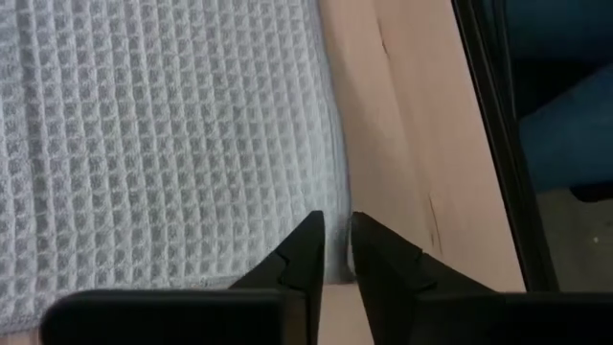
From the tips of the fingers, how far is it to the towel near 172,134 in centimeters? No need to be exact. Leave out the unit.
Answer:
8
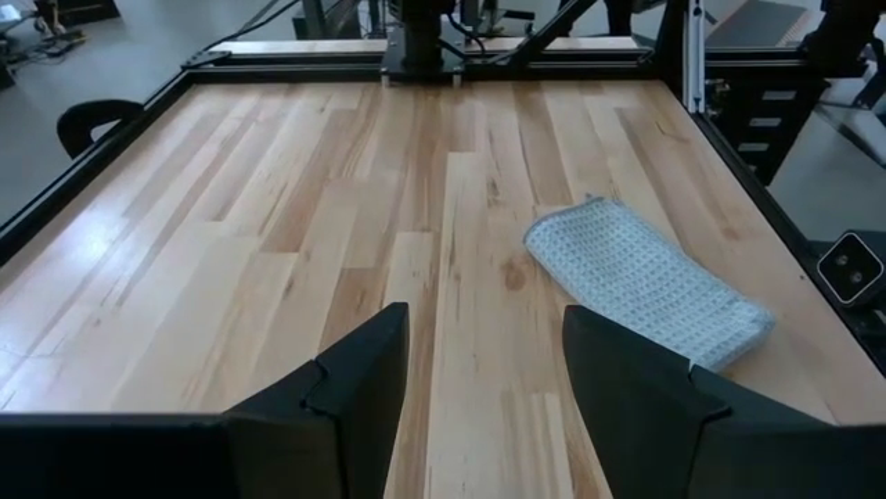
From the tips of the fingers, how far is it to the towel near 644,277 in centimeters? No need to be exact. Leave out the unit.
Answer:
30
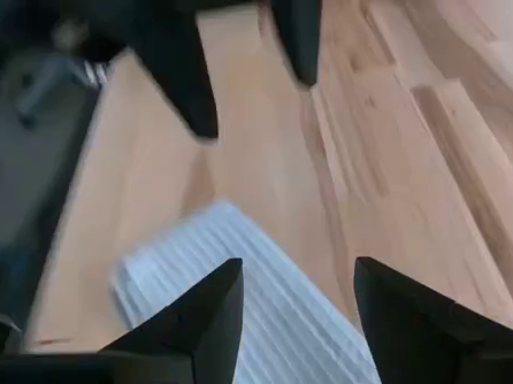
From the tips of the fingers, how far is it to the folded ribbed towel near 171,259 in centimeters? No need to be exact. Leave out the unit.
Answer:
17
